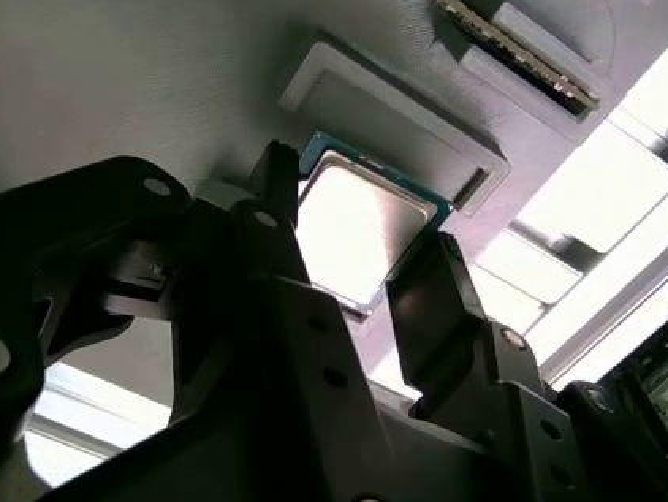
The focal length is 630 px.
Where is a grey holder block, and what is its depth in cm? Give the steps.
Position in the image: (347, 98)
Opposite edges: (298, 68), (491, 190)
Size in pixels = √((491 − 298)² + (190 − 68)²) = 228 px
Physical size ≈ 5.7 cm
Depth = focal length × physical size ÷ size in pixels = 630 × 5.7 ÷ 228 = 15.8 cm
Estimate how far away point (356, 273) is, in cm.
16.5
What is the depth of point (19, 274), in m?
0.081
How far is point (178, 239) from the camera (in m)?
0.111
